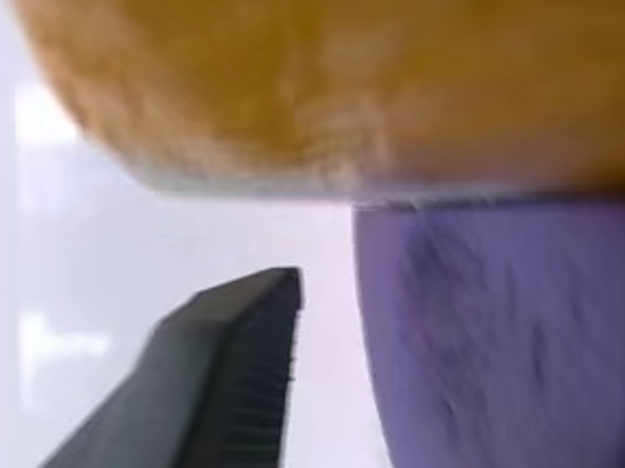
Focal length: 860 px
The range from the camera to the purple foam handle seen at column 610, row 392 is 0.065 meters.
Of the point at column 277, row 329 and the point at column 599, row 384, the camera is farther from the point at column 277, row 329.
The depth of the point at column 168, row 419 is 0.071 meters.
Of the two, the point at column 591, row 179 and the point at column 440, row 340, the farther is the point at column 440, row 340.
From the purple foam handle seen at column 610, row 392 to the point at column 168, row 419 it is 0.035 meters.
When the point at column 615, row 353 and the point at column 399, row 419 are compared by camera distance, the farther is the point at column 399, row 419.
